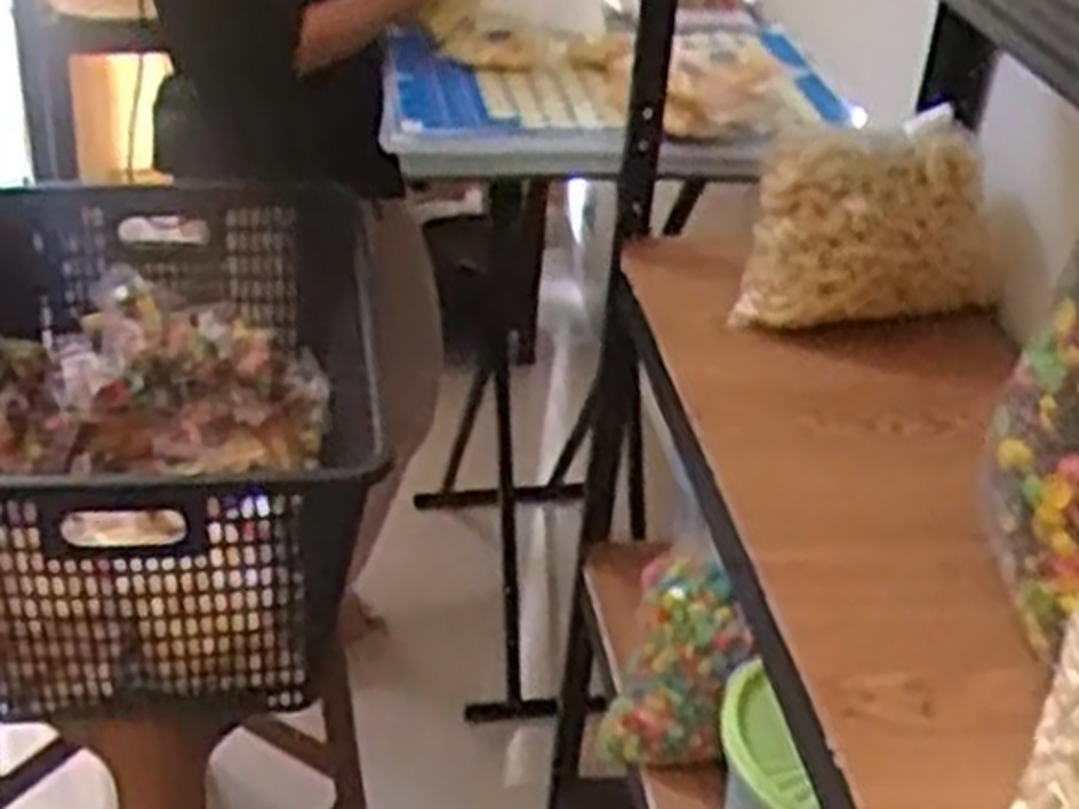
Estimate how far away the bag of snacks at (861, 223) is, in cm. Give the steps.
Edge pixels: (739, 281), (997, 281)
True span ~ 21.6 cm
Apparent span = 997 - 739 = 258 px
Focal length ~ 1440 px
Depth = focal length * true span / apparent span = 1440 * 21.6 / 258 = 120.6 cm
